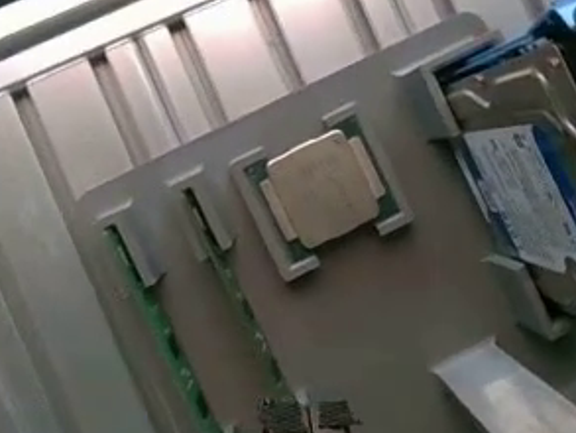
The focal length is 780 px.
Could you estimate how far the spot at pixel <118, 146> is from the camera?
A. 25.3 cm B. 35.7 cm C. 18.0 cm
B. 35.7 cm
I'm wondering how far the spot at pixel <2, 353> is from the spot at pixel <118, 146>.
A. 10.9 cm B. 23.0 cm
A. 10.9 cm
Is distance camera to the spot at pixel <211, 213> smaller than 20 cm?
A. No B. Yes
A. No
